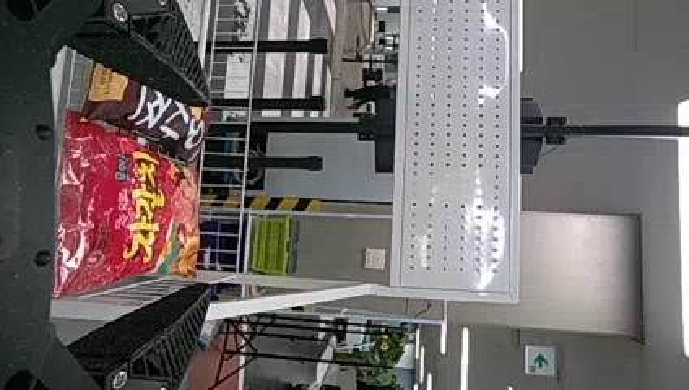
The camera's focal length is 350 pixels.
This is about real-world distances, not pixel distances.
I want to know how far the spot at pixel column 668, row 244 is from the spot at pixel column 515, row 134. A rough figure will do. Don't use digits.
one hundred ninety-five centimetres
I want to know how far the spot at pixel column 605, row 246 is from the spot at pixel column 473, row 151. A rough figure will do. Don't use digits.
two hundred centimetres
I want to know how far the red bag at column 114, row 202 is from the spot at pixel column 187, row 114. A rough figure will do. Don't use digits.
sixteen centimetres
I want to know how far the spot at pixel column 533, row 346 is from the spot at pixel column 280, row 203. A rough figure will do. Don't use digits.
two hundred thirty-six centimetres
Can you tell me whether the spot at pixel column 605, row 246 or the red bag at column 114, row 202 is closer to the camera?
the red bag at column 114, row 202
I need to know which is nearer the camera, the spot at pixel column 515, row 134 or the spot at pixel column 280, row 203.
the spot at pixel column 515, row 134
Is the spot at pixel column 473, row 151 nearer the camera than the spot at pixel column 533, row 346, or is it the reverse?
the spot at pixel column 473, row 151
